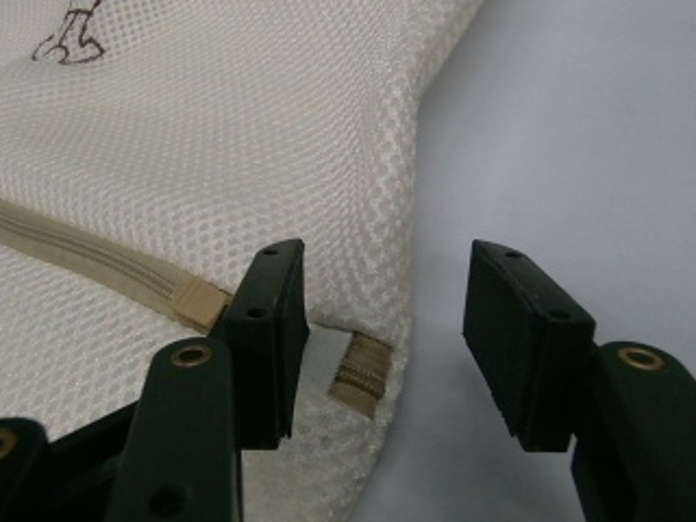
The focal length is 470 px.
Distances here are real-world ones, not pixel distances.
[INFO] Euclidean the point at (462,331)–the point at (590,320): 1.8 in
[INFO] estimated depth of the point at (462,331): 4.5 in
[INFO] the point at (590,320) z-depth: 2.7 in
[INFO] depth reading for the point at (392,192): 4.7 in
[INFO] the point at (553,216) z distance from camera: 5.2 in
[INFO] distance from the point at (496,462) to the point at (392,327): 1.5 in
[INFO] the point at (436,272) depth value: 4.7 in
